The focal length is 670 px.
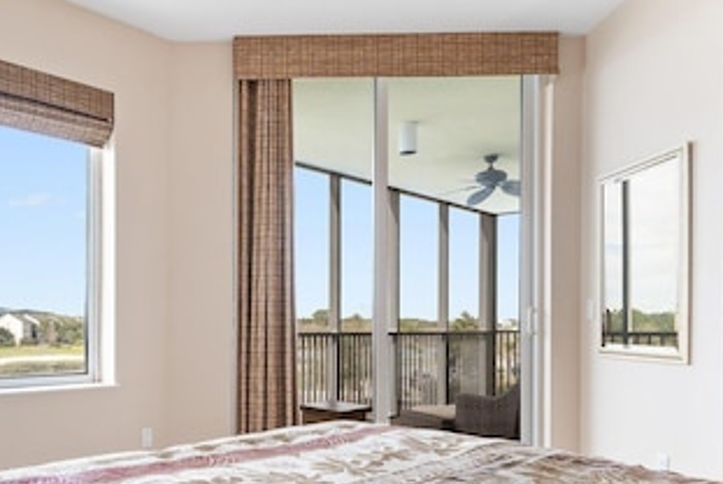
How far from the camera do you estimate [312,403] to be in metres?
4.07

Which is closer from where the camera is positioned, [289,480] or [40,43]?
[289,480]

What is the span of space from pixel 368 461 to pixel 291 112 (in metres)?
2.90

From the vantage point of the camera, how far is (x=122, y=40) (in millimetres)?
3823

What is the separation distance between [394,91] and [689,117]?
1571 millimetres

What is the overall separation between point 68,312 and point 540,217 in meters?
2.79

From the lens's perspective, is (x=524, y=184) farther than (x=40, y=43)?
Yes

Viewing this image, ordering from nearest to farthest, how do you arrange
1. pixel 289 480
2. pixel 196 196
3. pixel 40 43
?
pixel 289 480 < pixel 40 43 < pixel 196 196

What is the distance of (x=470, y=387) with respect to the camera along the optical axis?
171 inches

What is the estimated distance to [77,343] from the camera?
140 inches

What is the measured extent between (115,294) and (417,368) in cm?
192

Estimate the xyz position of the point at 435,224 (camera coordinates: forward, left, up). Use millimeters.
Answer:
(4473, -423, 85)

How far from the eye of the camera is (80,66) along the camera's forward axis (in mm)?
3573

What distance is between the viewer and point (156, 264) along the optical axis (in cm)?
387

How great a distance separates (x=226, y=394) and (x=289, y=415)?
1.28ft

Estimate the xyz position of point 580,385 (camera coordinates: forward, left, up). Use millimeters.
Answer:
(4171, -1210, -848)

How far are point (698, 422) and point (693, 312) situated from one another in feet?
1.59

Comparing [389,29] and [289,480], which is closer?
[289,480]

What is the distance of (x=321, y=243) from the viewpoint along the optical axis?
14.1 feet

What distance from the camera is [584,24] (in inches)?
169

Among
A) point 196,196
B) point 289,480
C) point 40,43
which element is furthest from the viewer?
point 196,196

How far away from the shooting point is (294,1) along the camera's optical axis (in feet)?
12.2

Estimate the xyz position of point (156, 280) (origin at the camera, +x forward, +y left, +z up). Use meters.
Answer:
(3.85, 1.22, -0.23)
